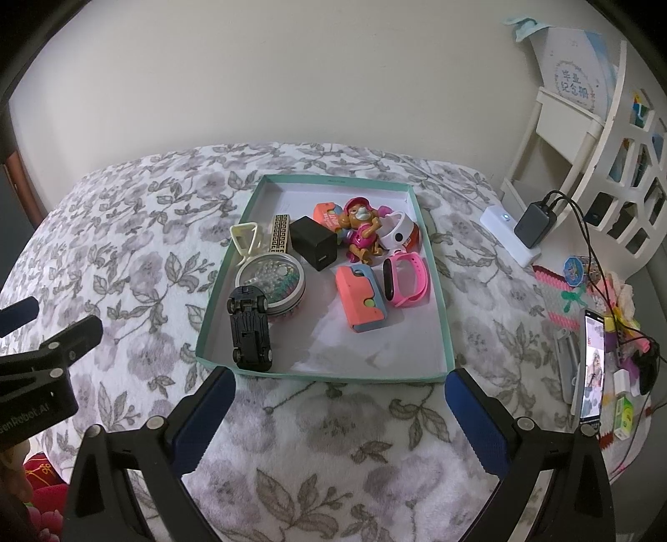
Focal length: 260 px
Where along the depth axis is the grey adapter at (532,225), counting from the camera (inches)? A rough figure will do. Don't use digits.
Eleven inches.
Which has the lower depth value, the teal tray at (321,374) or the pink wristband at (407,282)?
The teal tray.
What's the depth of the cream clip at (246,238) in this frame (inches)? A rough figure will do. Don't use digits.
Ten inches.
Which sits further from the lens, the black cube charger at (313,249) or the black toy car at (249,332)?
The black cube charger.
